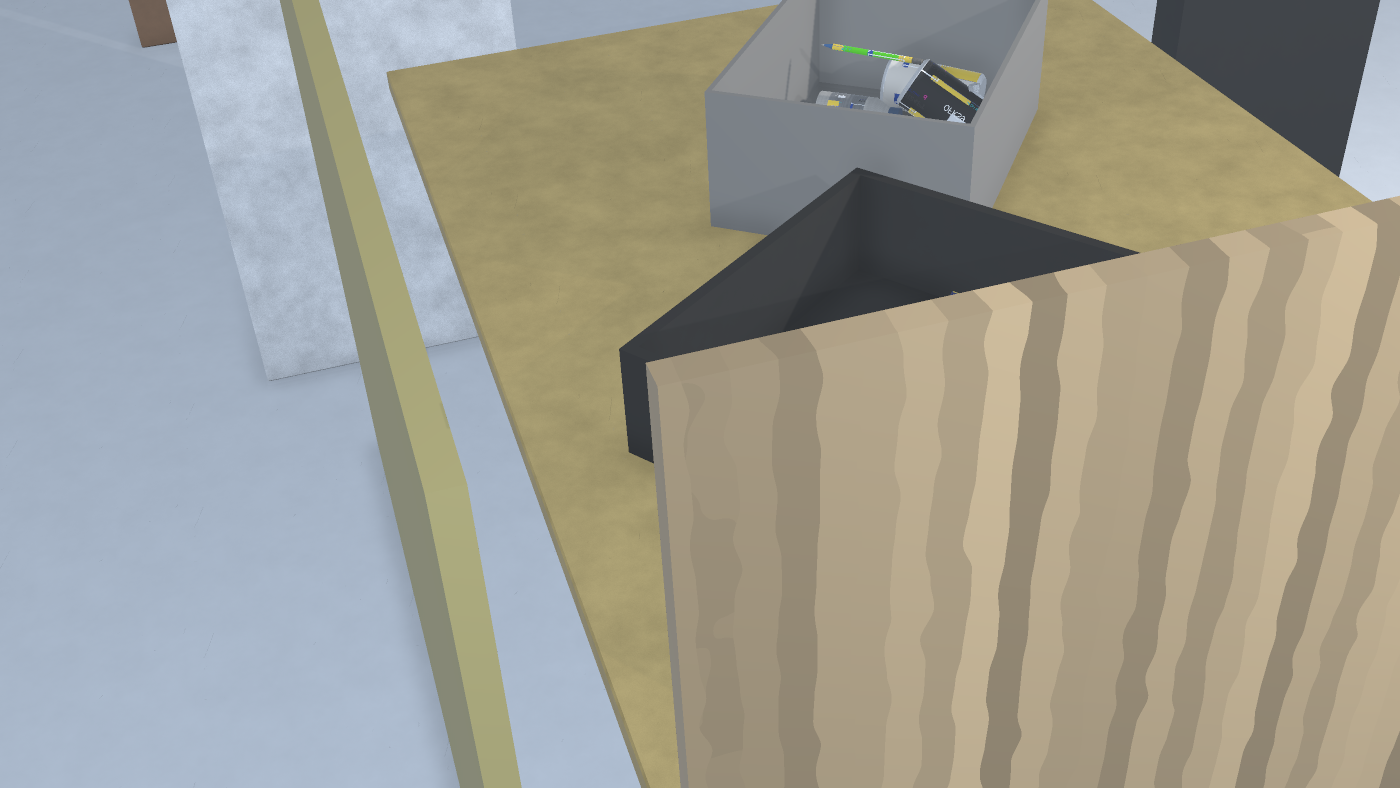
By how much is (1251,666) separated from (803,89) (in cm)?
118.9

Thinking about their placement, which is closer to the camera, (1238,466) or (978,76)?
(1238,466)

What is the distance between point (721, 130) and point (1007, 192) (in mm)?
362

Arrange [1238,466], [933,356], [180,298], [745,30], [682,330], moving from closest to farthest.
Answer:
1. [933,356]
2. [1238,466]
3. [682,330]
4. [745,30]
5. [180,298]

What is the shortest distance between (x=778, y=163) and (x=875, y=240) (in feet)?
0.47

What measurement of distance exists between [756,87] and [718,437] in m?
1.15

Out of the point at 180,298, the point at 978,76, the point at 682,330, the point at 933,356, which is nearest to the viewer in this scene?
the point at 933,356

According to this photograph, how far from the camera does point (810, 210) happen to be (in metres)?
1.55

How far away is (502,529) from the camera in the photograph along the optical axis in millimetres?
2342

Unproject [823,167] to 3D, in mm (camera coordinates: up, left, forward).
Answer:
(248, -135, 1670)

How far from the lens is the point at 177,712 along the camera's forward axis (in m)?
2.07

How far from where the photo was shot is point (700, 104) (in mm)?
2026

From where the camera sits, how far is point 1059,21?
86.08 inches

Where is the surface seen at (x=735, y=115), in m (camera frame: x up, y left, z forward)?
(0.306, -0.039, 1.672)

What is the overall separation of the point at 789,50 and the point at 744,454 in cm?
125.8

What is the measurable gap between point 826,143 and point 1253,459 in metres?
0.87

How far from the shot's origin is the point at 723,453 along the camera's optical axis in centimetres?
73.6

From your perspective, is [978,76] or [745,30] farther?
[745,30]

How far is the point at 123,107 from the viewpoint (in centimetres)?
360.6

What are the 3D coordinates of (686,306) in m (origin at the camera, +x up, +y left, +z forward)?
(0.082, 0.013, 1.422)

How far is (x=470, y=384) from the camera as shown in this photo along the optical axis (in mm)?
2649

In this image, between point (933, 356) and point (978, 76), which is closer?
point (933, 356)

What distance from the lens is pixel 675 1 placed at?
13.012 feet
